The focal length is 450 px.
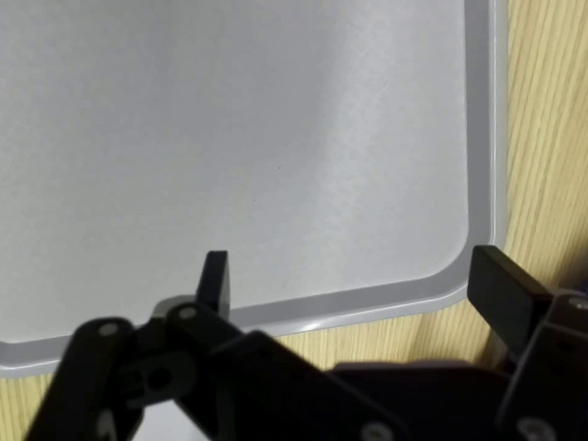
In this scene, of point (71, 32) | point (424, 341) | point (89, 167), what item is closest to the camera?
point (71, 32)

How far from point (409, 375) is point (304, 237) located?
0.233 metres

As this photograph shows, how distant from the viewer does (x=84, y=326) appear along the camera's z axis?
0.344 ft

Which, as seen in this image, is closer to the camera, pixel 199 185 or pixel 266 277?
pixel 199 185

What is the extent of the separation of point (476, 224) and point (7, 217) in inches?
12.92

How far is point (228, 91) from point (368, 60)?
0.092 m

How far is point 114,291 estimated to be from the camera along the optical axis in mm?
321

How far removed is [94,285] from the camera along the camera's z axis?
0.317 metres

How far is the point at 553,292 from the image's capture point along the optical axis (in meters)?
0.127

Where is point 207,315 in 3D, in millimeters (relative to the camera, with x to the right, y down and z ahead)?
(-21, 23, 109)

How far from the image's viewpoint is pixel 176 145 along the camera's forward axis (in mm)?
293

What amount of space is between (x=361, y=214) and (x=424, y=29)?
126 millimetres

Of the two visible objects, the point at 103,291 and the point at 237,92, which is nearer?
the point at 237,92

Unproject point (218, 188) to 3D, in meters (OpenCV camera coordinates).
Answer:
(-0.052, -0.022, 0.305)

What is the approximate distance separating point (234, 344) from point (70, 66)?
251 mm

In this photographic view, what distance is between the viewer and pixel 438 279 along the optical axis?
0.341m

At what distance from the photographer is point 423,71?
29.6 cm

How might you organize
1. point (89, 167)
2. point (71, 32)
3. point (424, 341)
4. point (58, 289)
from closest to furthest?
point (71, 32) → point (89, 167) → point (58, 289) → point (424, 341)

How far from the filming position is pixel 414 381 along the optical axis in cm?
9.0

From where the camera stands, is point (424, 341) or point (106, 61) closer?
point (106, 61)

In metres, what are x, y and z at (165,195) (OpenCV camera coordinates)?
(-0.089, -0.018, 0.303)

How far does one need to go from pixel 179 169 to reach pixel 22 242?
123 mm

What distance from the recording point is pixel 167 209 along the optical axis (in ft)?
1.004
